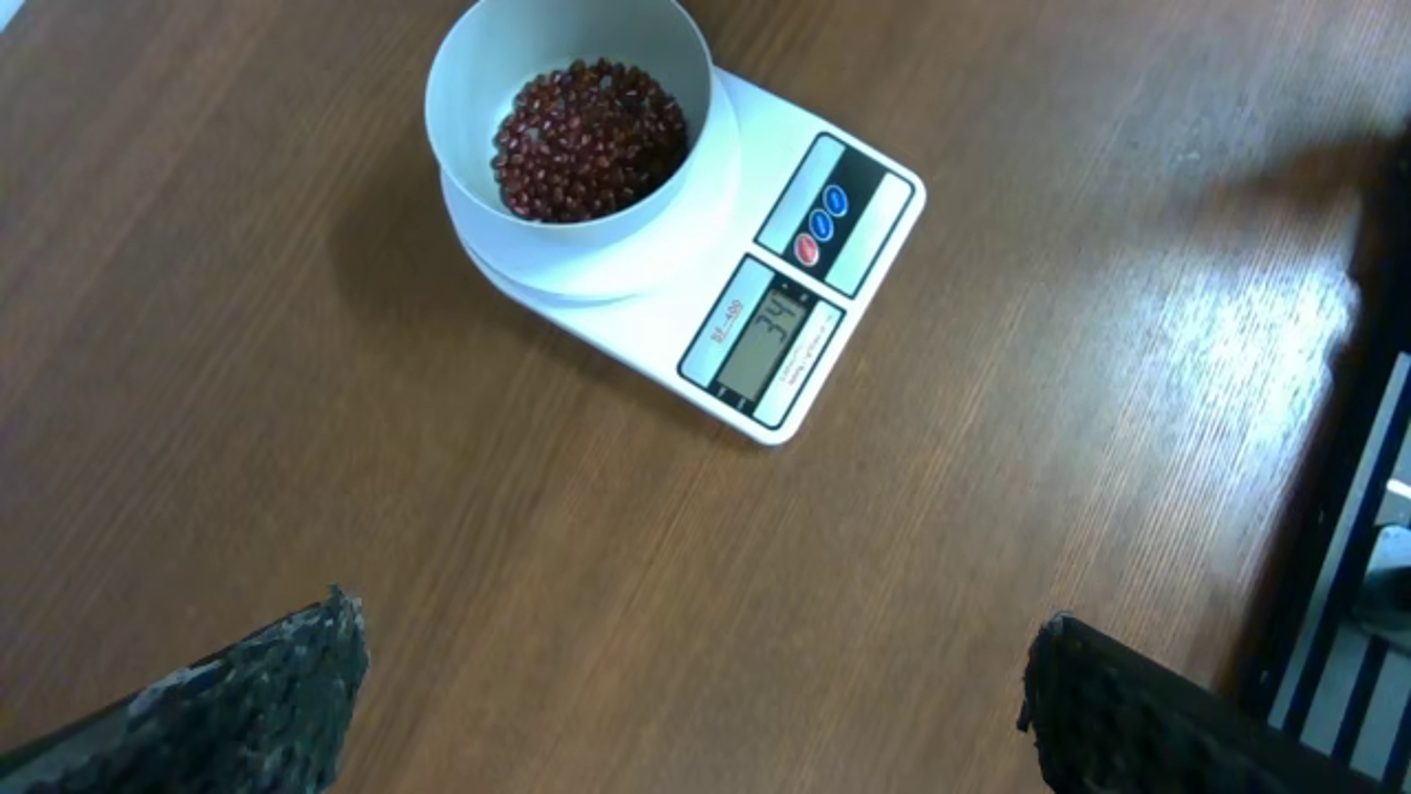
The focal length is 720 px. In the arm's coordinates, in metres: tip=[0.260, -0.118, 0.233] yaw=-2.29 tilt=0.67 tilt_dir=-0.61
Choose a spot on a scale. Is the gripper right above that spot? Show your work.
Scale: at (722, 298)
Going straight down, the gripper lands at: (747, 579)
Offset right in the picture ≈ -0.011 m
Offset up in the picture ≈ 0.130 m
Picture right, in the arm's axes = (cos(yaw), sin(yaw)) = (cos(-2.29), sin(-2.29)) = (-0.659, -0.752)
Picture up, in the arm's axes = (-sin(yaw), cos(yaw)) = (0.752, -0.659)
Move = offset right × picture right + offset up × picture up = -0.011 × (-0.659, -0.752) + 0.130 × (0.752, -0.659) = (0.105, -0.077) m
Target = tip + move = (0.260, -0.118) + (0.105, -0.077) = (0.365, -0.195) m
Distance to move = √(0.105² + (-0.077)²) = 0.130 m
Lined up (within 0.02 m)? 0.130 ≥ 0.02, so no
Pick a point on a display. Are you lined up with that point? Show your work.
Display: at (777, 320)
Going straight down, the gripper lands at: (747, 579)
Offset right in the picture ≈ 0.014 m
Offset up in the picture ≈ 0.120 m
Picture right, in the arm's axes = (cos(yaw), sin(yaw)) = (cos(-2.29), sin(-2.29)) = (-0.659, -0.752)
Picture up, in the arm's axes = (-sin(yaw), cos(yaw)) = (0.752, -0.659)
Move = offset right × picture right + offset up × picture up = 0.014 × (-0.659, -0.752) + 0.120 × (0.752, -0.659) = (0.081, -0.090) m
Target = tip + move = (0.260, -0.118) + (0.081, -0.090) = (0.341, -0.208) m
Distance to move = √(0.081² + (-0.090)²) = 0.121 m
Lined up (within 0.02 m)? 0.121 ≥ 0.02, so no
